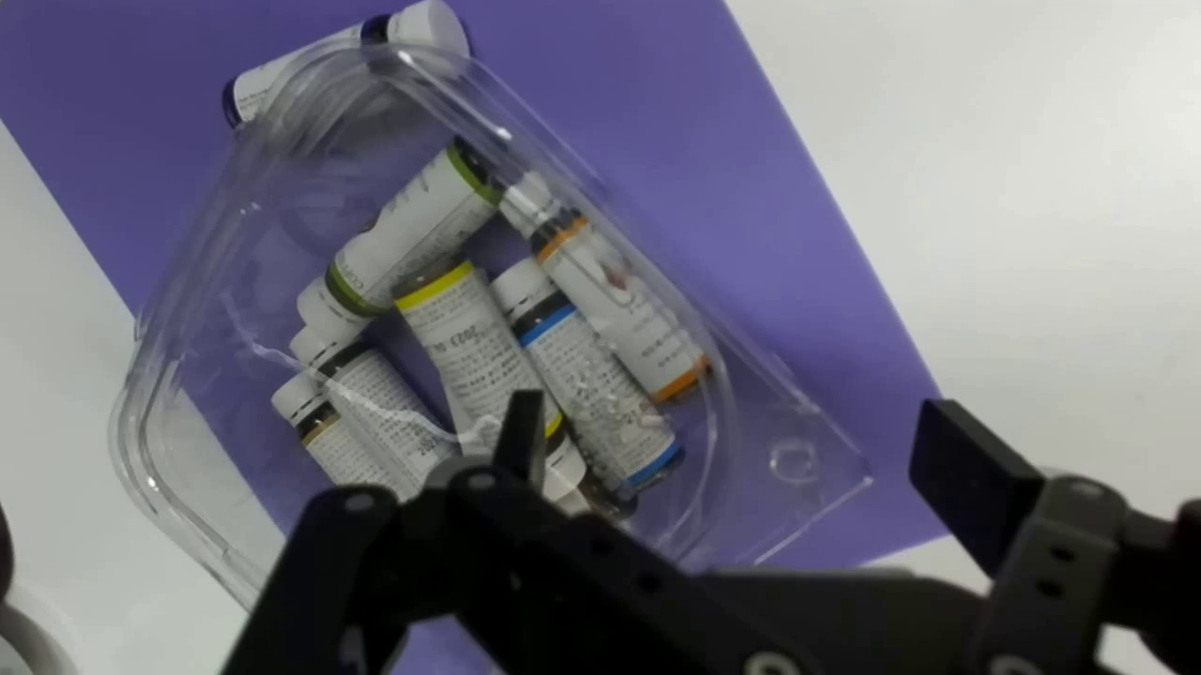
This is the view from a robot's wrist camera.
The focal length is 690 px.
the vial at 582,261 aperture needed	0.8in
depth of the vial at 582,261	7.7in
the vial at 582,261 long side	3.1in
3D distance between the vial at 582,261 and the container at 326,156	3.7in
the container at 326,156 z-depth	8.8in
